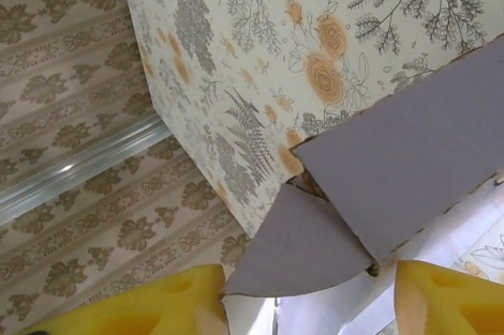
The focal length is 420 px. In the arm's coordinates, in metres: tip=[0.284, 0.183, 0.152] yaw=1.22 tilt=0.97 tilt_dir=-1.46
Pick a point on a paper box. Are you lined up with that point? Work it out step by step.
Paper box: pixel (402, 182)
Spot straight below the gripper: (311, 283)
Error right in the image: about -0.001 m
Error up in the image: about 0.015 m
Image right, in the arm's axes = (cos(yaw), sin(yaw)) = (cos(1.22), sin(1.22)) = (0.344, 0.939)
Image up, in the arm's axes = (-sin(yaw), cos(yaw)) = (-0.939, 0.344)
Move = error right * image right + error up * image up = -0.001 * (0.344, 0.939) + 0.015 * (-0.939, 0.344) = (-0.014, 0.004) m
Goal = tip + move = (0.284, 0.183) + (-0.014, 0.004) = (0.270, 0.187) m
Length of the move = sqrt((-0.014)^2 + 0.004^2) = 0.015 m
Lined up (within 0.02 m)? 0.015 < 0.02, so yes
